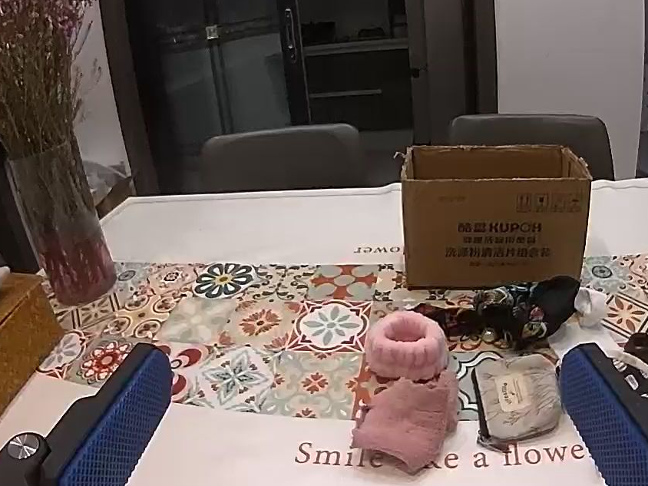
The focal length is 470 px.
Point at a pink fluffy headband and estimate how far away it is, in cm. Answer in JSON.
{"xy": [408, 345], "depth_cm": 44.7}
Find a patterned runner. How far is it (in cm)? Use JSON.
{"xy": [233, 312], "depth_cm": 60.1}
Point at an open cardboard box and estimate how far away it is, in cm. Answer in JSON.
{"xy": [494, 216], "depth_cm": 54.9}
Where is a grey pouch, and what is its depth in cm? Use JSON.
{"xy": [514, 404], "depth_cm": 40.5}
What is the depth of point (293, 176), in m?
1.007
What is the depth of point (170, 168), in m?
2.055
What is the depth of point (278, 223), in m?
0.839
